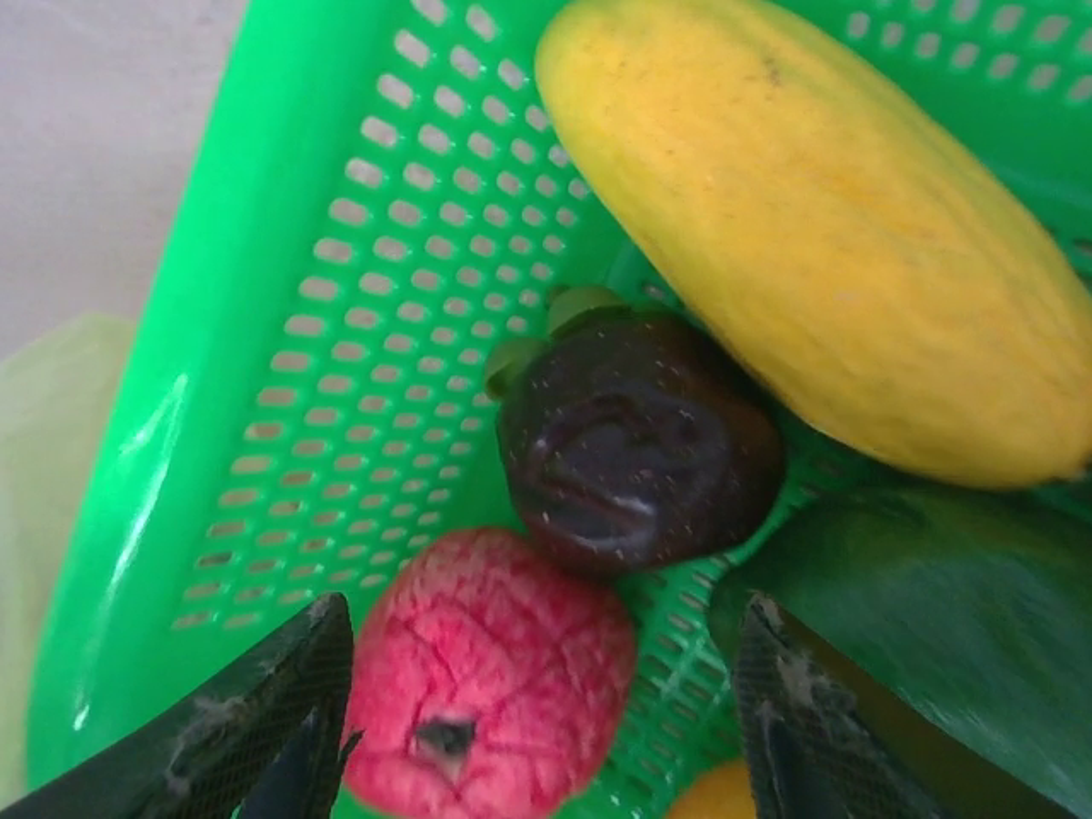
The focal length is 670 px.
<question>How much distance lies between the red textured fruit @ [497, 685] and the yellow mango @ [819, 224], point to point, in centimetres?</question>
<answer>10.3cm</answer>
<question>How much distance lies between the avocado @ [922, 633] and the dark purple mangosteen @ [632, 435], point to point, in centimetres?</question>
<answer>5.6cm</answer>
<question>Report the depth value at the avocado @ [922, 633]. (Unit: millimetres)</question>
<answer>104mm</answer>
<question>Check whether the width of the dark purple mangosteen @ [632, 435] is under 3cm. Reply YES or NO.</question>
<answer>NO</answer>
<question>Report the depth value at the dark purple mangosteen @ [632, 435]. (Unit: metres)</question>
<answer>0.123m</answer>
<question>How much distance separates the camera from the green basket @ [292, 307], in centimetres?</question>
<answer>11.9cm</answer>
